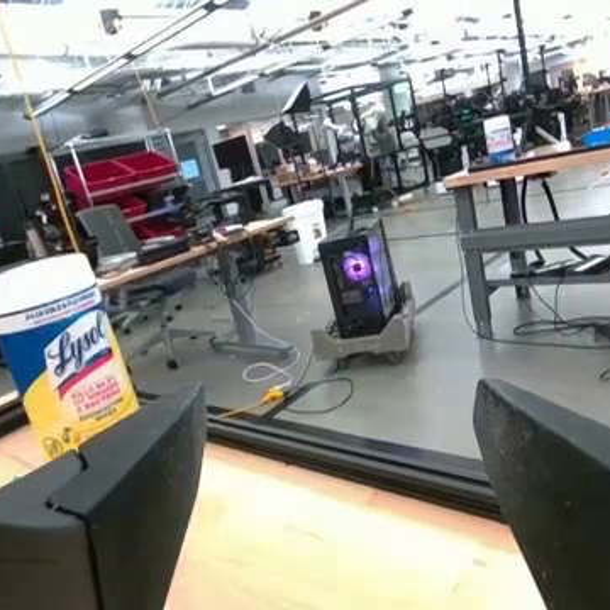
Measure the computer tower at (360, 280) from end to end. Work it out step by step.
Real size ≈ 48.6 cm
Endpoints: (350, 233), (373, 334)
Size in the image = √((373 − 350)² + (334 − 233)²) = 104 px
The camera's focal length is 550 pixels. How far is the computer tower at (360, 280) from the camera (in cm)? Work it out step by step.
Distance from the camera = focal length × real size / size in the image = 550 × 48.6 / 104 = 257.0 cm
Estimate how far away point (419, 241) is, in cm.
477.7
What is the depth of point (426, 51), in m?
4.79
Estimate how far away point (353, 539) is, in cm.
36.6
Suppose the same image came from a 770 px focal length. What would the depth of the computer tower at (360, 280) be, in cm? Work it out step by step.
Distance from the camera = focal length × real size / size in the image = 770 × 48.6 / 104 = 359.8 cm
